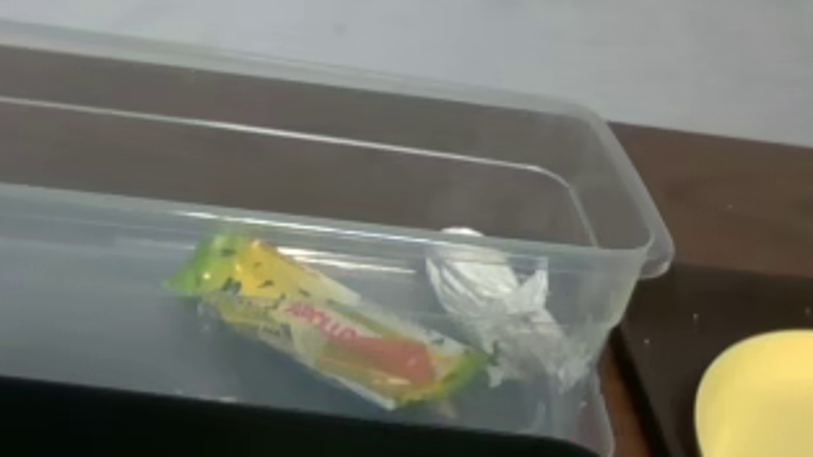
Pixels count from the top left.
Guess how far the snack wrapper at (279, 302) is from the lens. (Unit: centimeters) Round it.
The camera is 27 cm from the snack wrapper at (279, 302).

